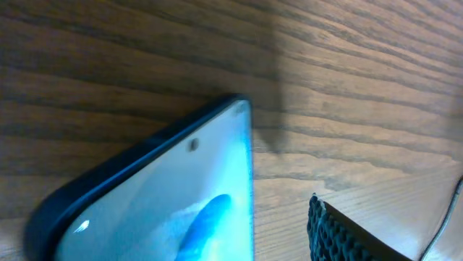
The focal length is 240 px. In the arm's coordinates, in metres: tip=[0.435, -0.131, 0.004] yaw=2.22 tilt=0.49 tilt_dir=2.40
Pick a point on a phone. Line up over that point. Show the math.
Phone: at (158, 206)
Going straight down, the gripper lands at: (220, 200)
Error right in the image ~ -0.027 m
Error up in the image ~ 0.009 m (measured in the arm's xy plane; from this camera angle, the point appears below the landing spot)
Image right, in the arm's axes = (cos(yaw), sin(yaw)) = (cos(2.22), sin(2.22)) = (-0.605, 0.797)
Image up, in the arm's axes = (-sin(yaw), cos(yaw)) = (-0.797, -0.605)
Move = error right * image right + error up * image up = -0.027 * (-0.605, 0.797) + 0.009 * (-0.797, -0.605) = (0.009, -0.027) m
New position = tip + move = (0.435, -0.131) + (0.009, -0.027) = (0.444, -0.158) m
Distance to move = sqrt(0.009**2 + (-0.027)**2) = 0.028 m
Lined up to begin with (within 0.02 m)? 0.028 >= 0.02, so no
